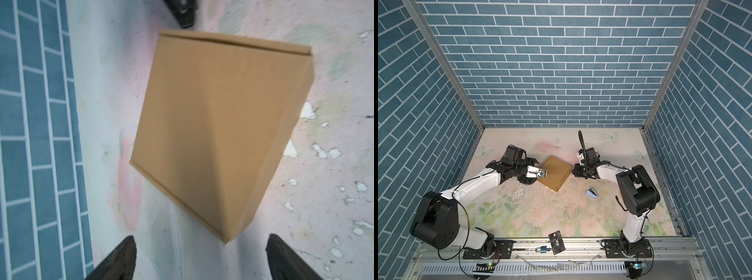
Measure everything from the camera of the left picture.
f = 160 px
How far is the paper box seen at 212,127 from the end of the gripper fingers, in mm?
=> Around 85 mm
